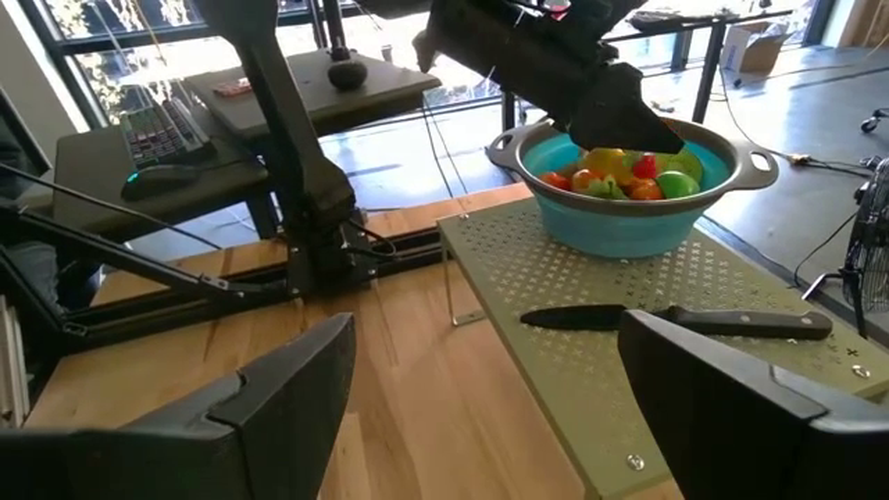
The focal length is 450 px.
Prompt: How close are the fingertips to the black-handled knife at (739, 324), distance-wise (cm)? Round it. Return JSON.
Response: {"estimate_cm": 29}

